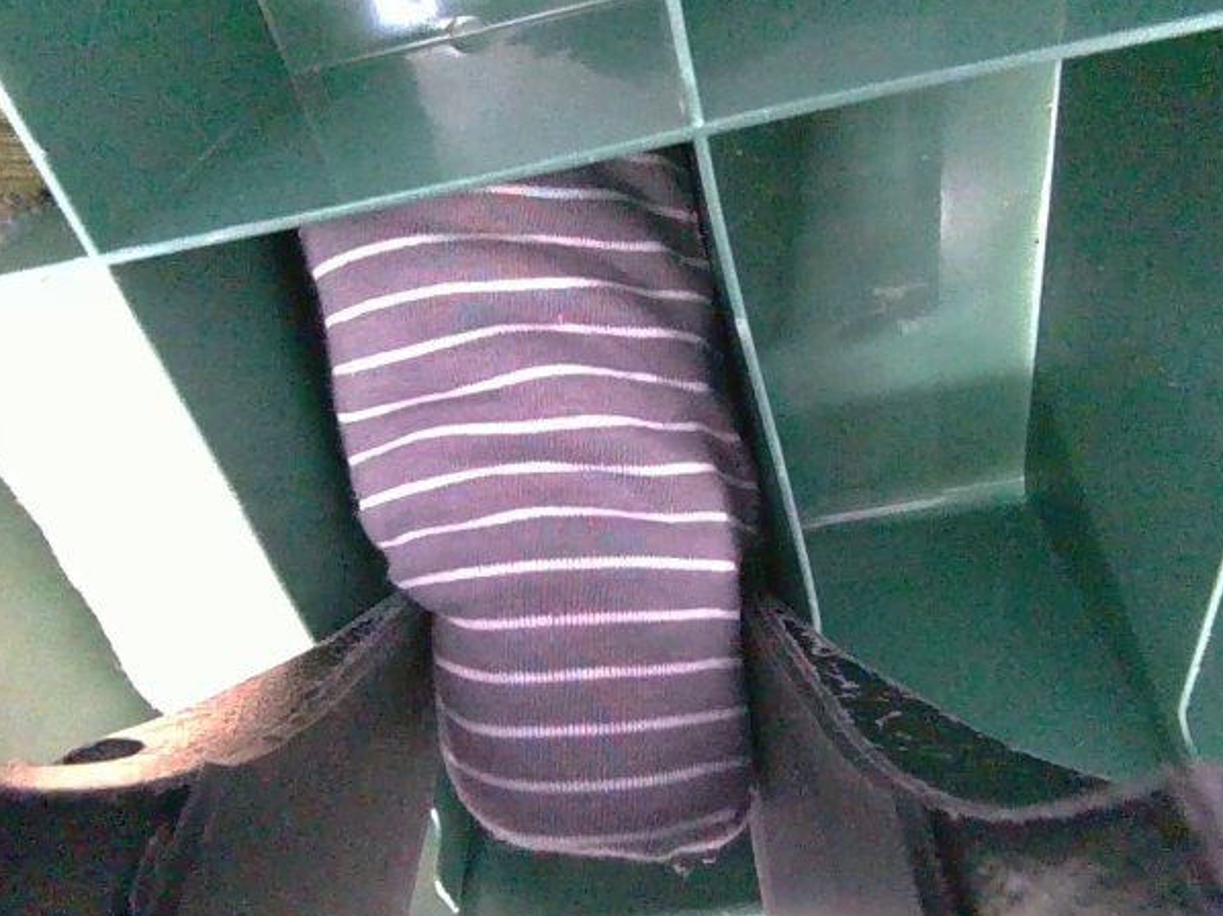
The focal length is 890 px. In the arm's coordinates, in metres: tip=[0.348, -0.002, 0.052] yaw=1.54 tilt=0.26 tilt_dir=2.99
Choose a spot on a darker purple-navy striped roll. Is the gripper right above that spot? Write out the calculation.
Darker purple-navy striped roll: pixel (551, 444)
Spot straight below the gripper: (591, 593)
Error right in the image ≈ -0.005 m
Error up in the image ≈ 0.036 m
Image right, in the arm's axes = (cos(yaw), sin(yaw)) = (cos(1.54), sin(1.54)) = (0.031, 1.000)
Image up, in the arm's axes = (-sin(yaw), cos(yaw)) = (-1.000, 0.031)
Move = error right × image right + error up × image up = -0.005 × (0.031, 1.000) + 0.036 × (-1.000, 0.031) = (-0.036, -0.004) m
New position = tip + move = (0.348, -0.002) + (-0.036, -0.004) = (0.312, -0.006) m
Distance to move = √((-0.036)² + (-0.004)²) = 0.036 m
Lined up (within 0.02 m)? 0.036 ≥ 0.02, so no
